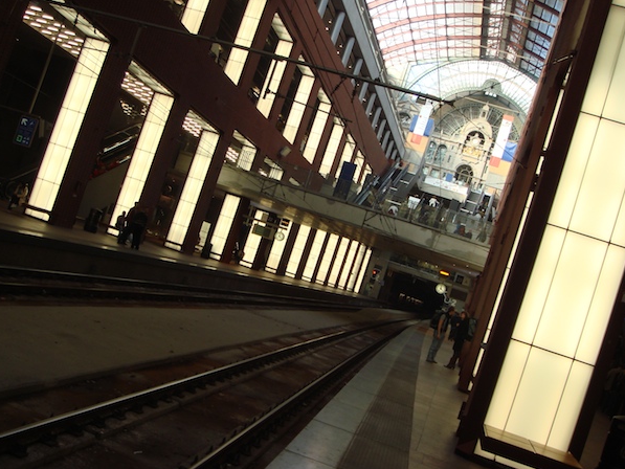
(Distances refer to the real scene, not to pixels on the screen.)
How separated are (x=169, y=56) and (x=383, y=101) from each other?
3843 cm

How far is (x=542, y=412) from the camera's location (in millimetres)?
9468

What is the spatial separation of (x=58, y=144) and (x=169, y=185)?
17626mm

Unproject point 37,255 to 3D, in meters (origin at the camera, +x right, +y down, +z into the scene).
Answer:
(-6.36, 0.50, 15.90)

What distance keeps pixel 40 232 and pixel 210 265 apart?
45.5 feet

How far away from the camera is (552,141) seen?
9.56 metres

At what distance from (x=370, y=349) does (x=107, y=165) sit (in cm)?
1552

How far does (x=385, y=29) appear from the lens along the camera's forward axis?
224 ft

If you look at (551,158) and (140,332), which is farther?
(140,332)

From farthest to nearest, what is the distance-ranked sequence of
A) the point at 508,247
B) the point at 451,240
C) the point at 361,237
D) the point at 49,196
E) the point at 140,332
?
the point at 361,237
the point at 451,240
the point at 49,196
the point at 508,247
the point at 140,332

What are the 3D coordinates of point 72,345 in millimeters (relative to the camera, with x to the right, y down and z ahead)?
(-3468, 1612, 9974)

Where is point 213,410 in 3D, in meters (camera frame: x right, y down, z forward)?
(-1.39, 2.47, 9.69)

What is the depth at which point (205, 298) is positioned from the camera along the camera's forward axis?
21.6 metres

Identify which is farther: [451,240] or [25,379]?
[451,240]

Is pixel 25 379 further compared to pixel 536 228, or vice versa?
pixel 536 228

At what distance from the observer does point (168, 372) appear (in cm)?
1087

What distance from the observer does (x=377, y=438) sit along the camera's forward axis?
9433mm

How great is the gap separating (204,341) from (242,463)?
22.5ft

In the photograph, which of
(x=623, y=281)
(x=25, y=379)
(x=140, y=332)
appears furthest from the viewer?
(x=140, y=332)

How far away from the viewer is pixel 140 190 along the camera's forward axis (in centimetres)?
2680

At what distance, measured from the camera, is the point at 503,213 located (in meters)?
29.8

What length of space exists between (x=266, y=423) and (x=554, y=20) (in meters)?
57.6

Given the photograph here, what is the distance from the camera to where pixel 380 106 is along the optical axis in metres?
61.2
